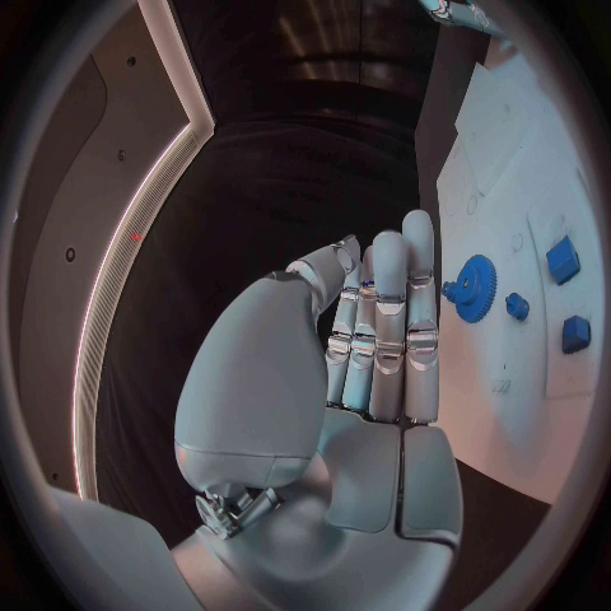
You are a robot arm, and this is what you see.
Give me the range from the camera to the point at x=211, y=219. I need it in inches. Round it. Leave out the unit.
33
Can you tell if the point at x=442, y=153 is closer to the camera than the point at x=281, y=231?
Yes
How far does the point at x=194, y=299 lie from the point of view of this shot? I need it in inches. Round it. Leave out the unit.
28
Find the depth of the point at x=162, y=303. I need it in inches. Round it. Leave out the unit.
29
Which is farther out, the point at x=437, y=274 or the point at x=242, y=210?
point at x=242, y=210
